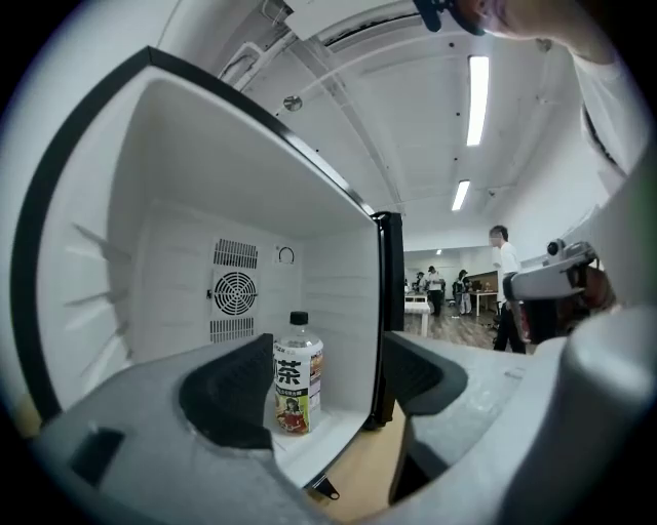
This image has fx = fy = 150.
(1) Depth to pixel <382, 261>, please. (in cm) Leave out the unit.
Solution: 30.6
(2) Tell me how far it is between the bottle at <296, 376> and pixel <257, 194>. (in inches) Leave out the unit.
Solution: 11.1
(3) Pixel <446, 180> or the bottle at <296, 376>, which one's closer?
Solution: bottle at <296, 376>
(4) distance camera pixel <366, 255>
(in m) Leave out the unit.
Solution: 0.313
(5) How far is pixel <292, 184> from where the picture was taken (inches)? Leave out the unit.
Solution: 7.0
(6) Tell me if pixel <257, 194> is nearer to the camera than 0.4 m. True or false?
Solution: true
